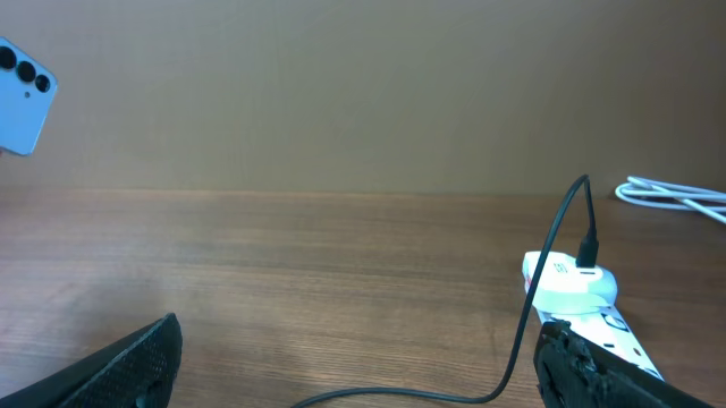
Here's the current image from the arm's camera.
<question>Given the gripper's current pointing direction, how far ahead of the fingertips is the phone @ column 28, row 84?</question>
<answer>For the fingertips to be even with the phone @ column 28, row 84, the arm must advance 0.203 m.</answer>
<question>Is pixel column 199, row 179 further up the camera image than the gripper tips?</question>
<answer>Yes.</answer>
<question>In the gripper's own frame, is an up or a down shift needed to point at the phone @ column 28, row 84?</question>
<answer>In the gripper frame, the vertical direction toward the phone @ column 28, row 84 is up.</answer>
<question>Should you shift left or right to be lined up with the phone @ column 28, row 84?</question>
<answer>The side of the gripper that the phone @ column 28, row 84 is on is the left.</answer>
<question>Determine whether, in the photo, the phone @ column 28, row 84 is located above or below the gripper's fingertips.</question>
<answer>The phone @ column 28, row 84 appears above the gripper's fingertips in the photo.</answer>
